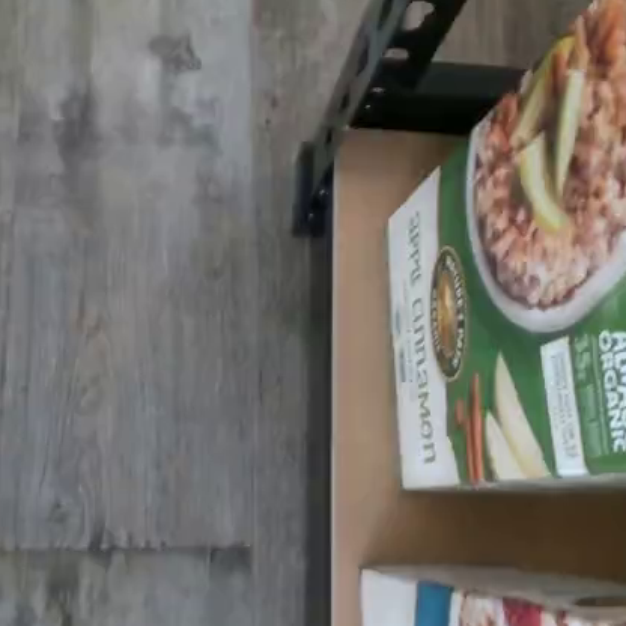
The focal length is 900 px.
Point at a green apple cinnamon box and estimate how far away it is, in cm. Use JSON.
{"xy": [554, 256], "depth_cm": 25.7}
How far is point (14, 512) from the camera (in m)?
0.46
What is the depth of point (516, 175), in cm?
28.1
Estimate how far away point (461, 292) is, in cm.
32.3
